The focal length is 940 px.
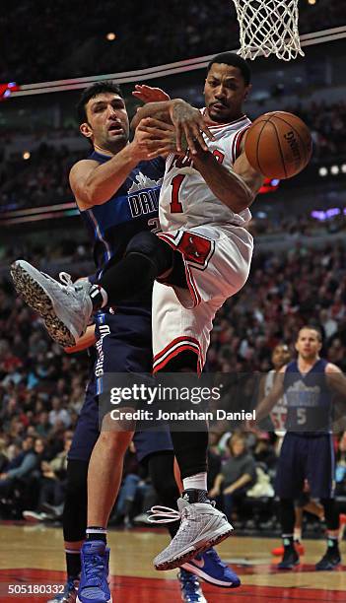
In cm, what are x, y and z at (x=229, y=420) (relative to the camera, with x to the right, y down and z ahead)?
(56, 118, 936)

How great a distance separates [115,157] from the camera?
4.07m

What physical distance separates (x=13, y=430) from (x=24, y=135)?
6154 millimetres

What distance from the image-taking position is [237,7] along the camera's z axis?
5.35 m

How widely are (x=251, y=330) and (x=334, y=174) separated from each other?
19.5 feet

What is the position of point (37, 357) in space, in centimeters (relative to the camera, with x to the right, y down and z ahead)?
(-236, 97, 1645)

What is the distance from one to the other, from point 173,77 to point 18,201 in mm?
8749

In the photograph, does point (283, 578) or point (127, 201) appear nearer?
point (127, 201)

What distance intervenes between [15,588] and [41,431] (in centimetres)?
791

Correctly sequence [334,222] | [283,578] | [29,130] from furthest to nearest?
[334,222], [29,130], [283,578]

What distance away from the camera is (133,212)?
4.57 meters

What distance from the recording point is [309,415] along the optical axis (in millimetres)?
7895

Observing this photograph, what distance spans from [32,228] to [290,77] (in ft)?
23.2

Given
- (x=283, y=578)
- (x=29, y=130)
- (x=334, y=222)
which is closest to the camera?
(x=283, y=578)

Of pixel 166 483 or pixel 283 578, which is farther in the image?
pixel 283 578

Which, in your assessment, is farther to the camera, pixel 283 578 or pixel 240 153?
pixel 283 578

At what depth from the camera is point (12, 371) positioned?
15938 millimetres

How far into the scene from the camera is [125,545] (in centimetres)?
866

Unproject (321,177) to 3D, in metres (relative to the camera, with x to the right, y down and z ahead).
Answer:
(3.15, -2.61, 19.94)

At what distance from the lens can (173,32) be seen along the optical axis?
20.1 m

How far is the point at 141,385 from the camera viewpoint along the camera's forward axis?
4.29m

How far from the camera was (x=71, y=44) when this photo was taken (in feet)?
63.6

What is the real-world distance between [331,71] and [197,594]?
18396mm
